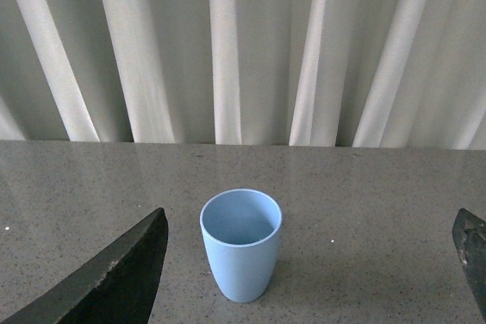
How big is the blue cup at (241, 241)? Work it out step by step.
True size ≈ 11.8 cm
Opposite edges: (241, 189), (241, 302)
Size in pixels = 302 - 189 = 113 px
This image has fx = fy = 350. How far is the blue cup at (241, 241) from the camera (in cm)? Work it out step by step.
Distance = focal length · true size / size in pixels = 350 · 11.8 / 113 = 36.5 cm
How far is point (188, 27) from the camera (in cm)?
53.8
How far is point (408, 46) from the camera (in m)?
0.517
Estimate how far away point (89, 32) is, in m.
0.530
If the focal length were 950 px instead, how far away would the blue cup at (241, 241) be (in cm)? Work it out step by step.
Distance = focal length · true size / size in pixels = 950 · 11.8 / 113 = 99.2 cm
